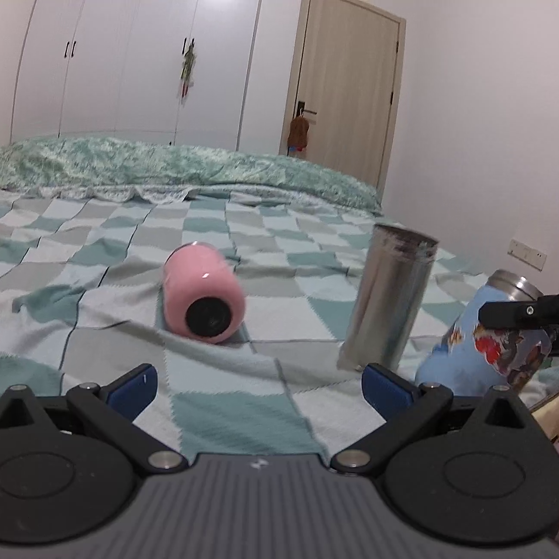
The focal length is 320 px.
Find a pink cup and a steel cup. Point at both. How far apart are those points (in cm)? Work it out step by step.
Pink cup: pixel (204, 299), depth ≈ 29.6 cm
Steel cup: pixel (389, 301), depth ≈ 26.3 cm
Offset across the image ≈ 16.3 cm
Depth offset = 29.6 - 26.3 = 3.3 cm
Total distance = sqrt(offset across the image^2 + depth offset^2) = sqrt(16.3^2 + 3.3^2) = 16.6 cm
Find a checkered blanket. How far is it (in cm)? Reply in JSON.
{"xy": [90, 275], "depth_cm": 40.8}
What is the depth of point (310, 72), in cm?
196.3
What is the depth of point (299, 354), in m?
0.32
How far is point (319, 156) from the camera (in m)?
2.26
